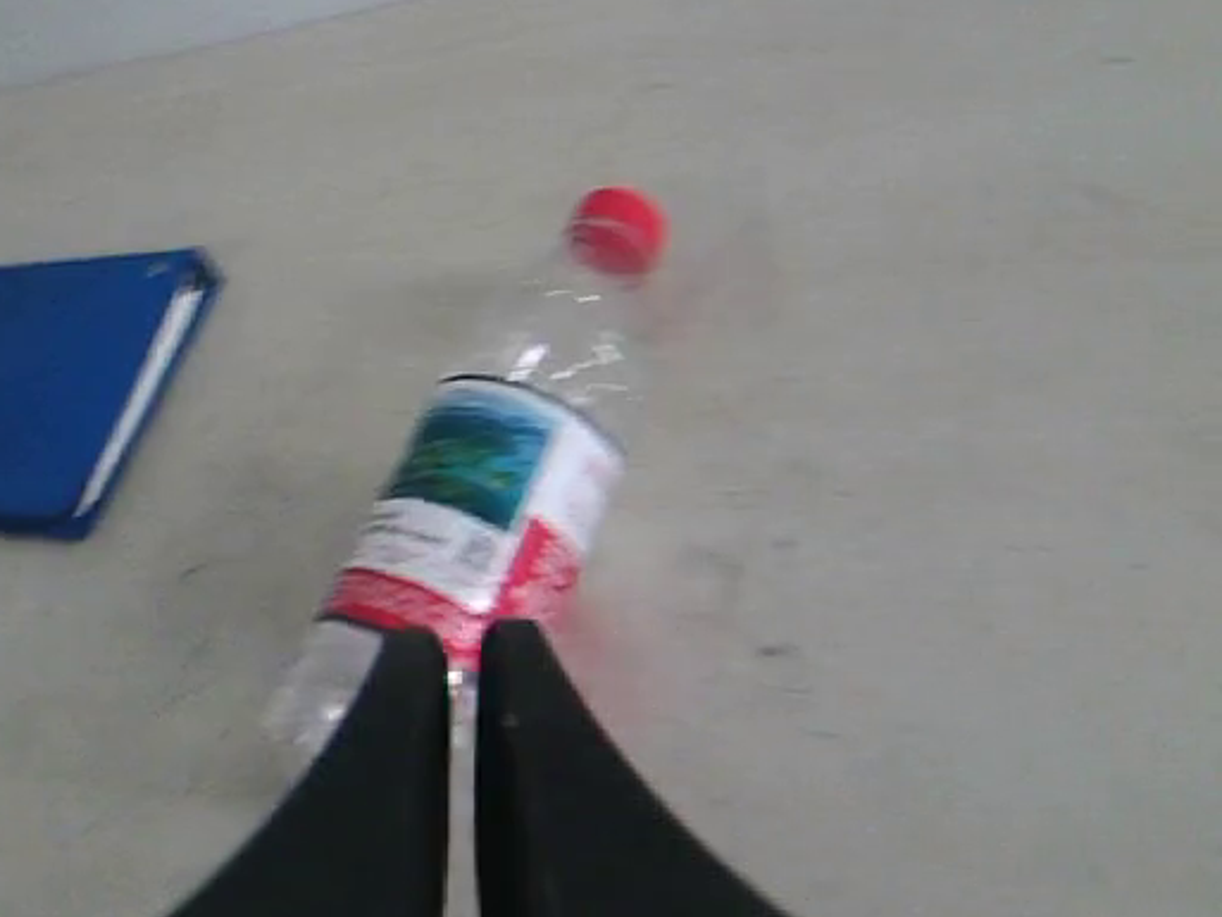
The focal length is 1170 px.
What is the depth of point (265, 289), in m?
0.55
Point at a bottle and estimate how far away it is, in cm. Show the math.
Pixel: (475, 539)
Edges: (408, 445), (589, 539)
Apparent size = √((589 − 408)² + (539 − 445)²) = 204 px
Real size ≈ 6.2 cm
Distance from the camera = focal length × real size ÷ apparent size = 1170 × 6.2 ÷ 204 = 35.6 cm
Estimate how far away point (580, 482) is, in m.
0.35
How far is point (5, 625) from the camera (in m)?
0.48
